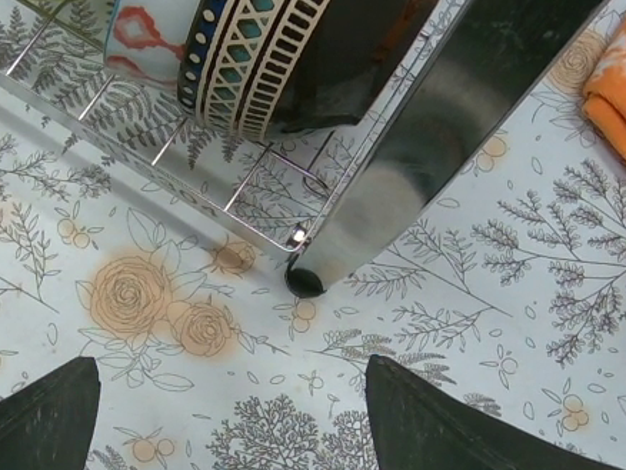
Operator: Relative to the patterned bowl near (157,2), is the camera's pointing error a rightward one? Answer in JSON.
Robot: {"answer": "yes"}
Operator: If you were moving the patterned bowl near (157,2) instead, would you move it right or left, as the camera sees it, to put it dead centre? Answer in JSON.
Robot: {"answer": "right"}
